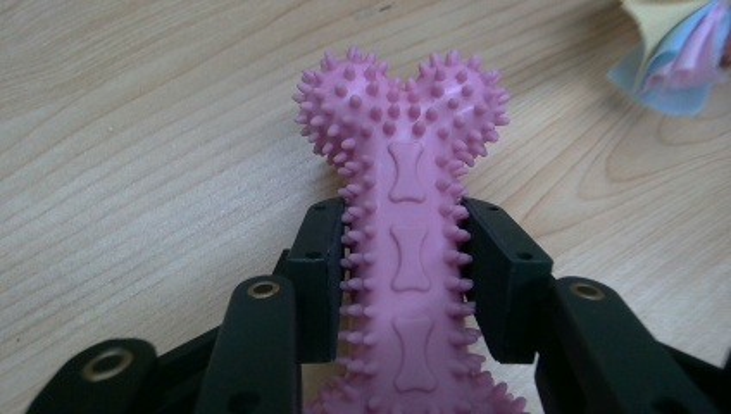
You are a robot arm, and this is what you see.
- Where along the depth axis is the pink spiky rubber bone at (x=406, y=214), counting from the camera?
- I'd say 3.0 in.
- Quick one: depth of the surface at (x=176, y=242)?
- 4.9 in.
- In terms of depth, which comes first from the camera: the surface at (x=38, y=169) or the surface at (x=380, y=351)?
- The surface at (x=380, y=351).
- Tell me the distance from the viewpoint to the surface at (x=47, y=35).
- Roughly 5.6 in.
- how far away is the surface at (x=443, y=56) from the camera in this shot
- It's 6.1 in away.
